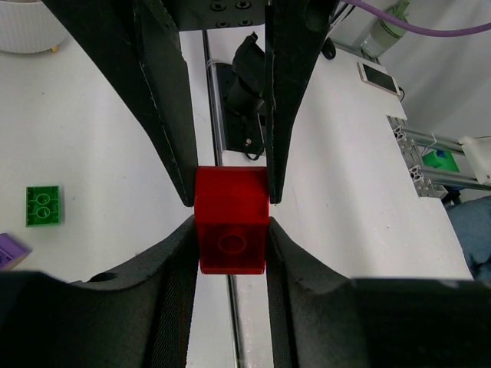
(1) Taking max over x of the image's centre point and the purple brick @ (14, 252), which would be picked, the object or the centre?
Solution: the centre
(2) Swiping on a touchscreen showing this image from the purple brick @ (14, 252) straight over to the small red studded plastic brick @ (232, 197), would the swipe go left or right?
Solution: right
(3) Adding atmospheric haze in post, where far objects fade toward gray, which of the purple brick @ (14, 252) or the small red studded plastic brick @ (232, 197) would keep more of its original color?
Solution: the small red studded plastic brick
